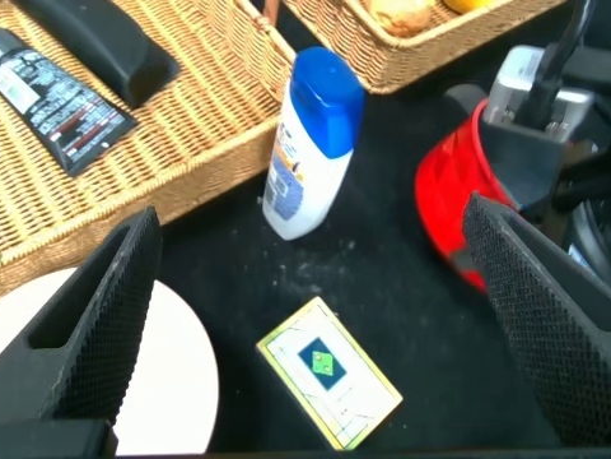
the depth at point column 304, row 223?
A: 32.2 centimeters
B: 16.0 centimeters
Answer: A
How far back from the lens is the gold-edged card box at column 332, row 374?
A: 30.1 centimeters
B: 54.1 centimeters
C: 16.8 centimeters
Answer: A
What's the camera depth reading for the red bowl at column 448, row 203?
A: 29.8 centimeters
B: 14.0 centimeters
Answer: A
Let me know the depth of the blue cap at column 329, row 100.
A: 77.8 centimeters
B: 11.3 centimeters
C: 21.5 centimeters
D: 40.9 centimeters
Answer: C
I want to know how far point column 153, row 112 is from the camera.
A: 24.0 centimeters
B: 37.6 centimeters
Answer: B
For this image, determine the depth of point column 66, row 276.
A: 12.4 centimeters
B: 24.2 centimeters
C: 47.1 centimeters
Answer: B
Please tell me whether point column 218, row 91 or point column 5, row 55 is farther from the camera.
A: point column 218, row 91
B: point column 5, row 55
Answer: A
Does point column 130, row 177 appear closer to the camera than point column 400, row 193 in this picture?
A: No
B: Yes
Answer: B
